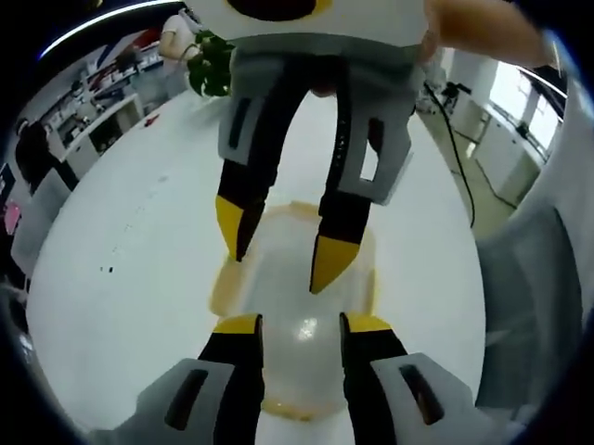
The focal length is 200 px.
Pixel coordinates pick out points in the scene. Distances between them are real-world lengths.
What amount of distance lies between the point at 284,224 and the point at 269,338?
0.15 metres

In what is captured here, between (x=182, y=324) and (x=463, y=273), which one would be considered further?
(x=463, y=273)

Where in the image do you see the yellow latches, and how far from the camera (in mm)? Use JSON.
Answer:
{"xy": [223, 287], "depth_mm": 209}

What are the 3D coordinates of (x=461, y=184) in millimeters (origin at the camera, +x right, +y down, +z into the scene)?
(1738, -417, 1598)

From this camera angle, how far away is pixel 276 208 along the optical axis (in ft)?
0.92

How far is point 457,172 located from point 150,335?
2636 millimetres

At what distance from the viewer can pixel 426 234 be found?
25.7 centimetres

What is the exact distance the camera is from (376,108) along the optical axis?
2.59 inches

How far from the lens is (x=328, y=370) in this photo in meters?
0.16

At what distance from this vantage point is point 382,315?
0.19 m

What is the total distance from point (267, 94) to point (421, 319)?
26.1 centimetres

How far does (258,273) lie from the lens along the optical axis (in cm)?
22.2

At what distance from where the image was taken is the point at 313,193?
0.977 ft

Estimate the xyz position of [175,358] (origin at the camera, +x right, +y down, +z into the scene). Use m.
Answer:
(-0.144, 0.154, 0.150)

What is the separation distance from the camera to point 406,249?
0.24m

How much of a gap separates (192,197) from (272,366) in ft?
0.90

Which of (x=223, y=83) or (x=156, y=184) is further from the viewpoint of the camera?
(x=223, y=83)

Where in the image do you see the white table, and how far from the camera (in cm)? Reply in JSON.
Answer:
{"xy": [139, 278], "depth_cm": 20.2}

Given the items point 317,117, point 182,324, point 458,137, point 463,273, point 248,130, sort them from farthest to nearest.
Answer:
point 458,137 > point 317,117 > point 463,273 > point 182,324 > point 248,130
